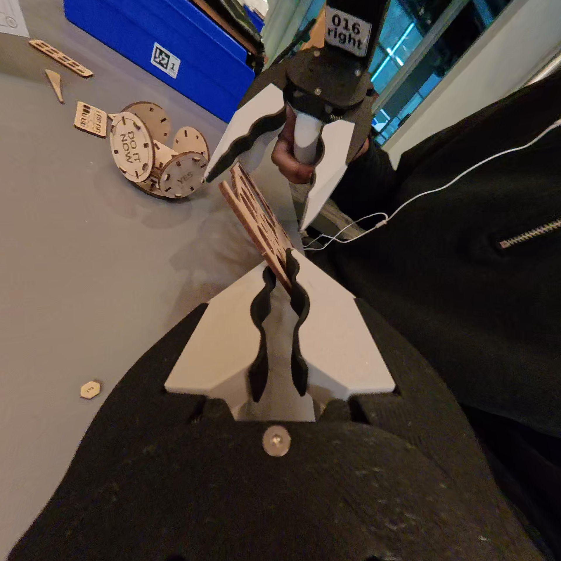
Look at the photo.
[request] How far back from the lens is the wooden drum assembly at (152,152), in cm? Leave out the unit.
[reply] 19.3
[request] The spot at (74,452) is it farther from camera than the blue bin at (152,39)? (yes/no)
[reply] no
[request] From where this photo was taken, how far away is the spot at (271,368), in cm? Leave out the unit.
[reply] 19.5
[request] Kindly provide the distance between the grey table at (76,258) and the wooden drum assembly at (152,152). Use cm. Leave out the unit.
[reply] 10.2
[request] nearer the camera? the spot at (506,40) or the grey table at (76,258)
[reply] grey table at (76,258)
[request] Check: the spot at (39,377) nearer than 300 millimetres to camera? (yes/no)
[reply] yes
